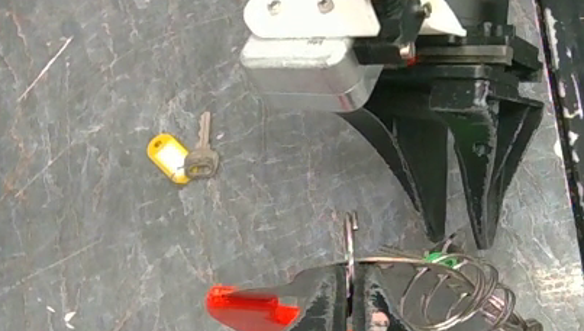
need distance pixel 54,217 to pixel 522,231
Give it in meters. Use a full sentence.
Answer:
Pixel 54,217 and pixel 522,231 sit about 0.33 meters from each other.
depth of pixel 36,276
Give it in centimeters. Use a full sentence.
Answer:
From the lens, pixel 36,276 is about 46 centimeters away.
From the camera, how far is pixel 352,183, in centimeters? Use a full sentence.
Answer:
The range from the camera to pixel 352,183 is 40 centimeters.
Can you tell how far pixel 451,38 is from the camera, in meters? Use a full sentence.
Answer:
In camera coordinates, pixel 451,38 has a depth of 0.23 meters.
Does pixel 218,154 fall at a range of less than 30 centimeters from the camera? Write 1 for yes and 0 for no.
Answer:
0
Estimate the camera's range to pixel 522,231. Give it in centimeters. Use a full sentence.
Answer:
The distance from the camera to pixel 522,231 is 34 centimeters.
